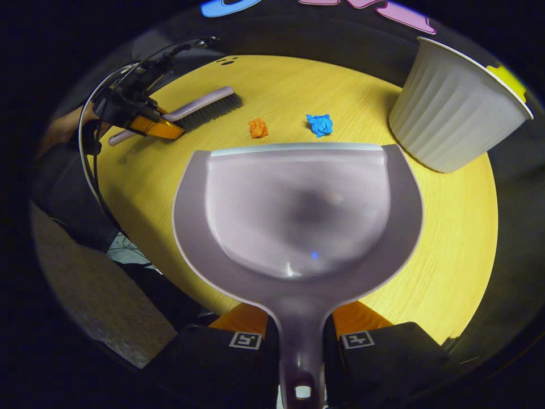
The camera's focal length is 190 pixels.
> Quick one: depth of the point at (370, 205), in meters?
About 0.148 meters.
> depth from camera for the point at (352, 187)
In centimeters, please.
Maybe 15.6 centimeters.
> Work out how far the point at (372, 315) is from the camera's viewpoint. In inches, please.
The point at (372, 315) sits about 3.1 inches away.
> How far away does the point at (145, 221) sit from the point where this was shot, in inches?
Looks like 9.9 inches.
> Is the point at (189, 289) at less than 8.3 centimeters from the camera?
No.
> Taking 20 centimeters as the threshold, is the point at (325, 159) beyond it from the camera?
No.
